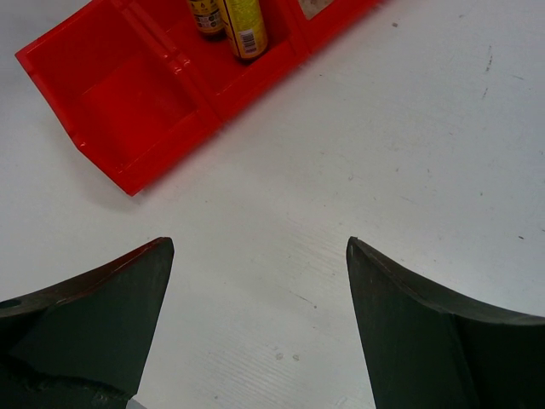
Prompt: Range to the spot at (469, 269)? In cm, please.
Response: It's roughly 30.4 centimeters from the lens.

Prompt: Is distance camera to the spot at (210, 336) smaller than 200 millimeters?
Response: no

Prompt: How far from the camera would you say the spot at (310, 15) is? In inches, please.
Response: Around 14.8 inches.

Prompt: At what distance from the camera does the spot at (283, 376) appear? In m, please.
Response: 0.299 meters, roughly.

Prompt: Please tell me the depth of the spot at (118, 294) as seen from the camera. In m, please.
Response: Somewhere near 0.099 meters.

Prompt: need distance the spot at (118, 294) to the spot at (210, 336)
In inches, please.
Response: That's roughly 9.3 inches.

